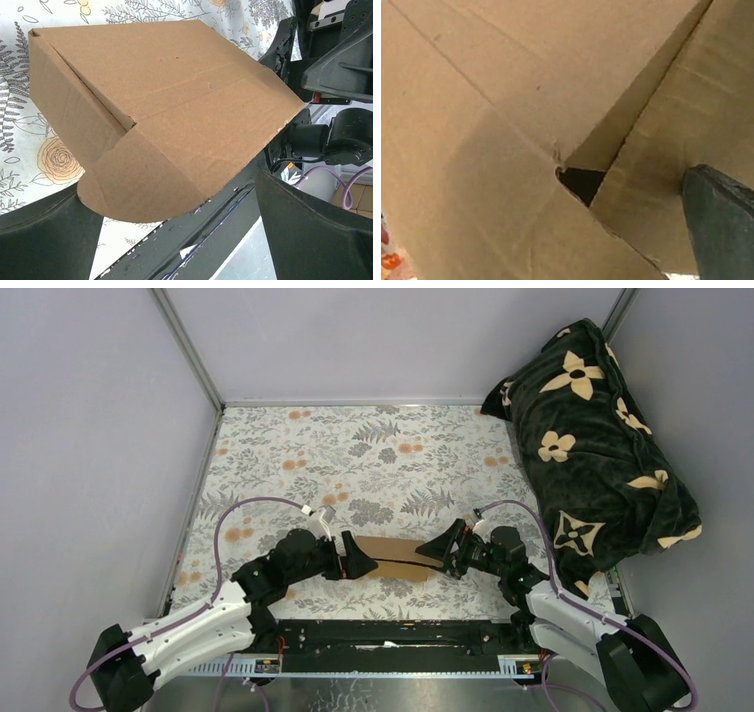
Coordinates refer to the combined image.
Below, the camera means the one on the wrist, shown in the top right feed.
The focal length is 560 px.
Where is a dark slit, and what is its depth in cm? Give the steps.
Position in the image: (579, 179)
Opposite edges: (558, 170), (597, 189)
Span in pixels = sqrt((597 - 558)^2 + (189 - 170)^2) = 43 px
Real span ≈ 1.1 cm
Distance = focal length * real span / span in pixels = 560 * 1.1 / 43 = 14.3 cm
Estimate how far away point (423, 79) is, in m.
0.195
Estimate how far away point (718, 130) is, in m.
0.144
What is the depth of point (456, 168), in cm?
15.6
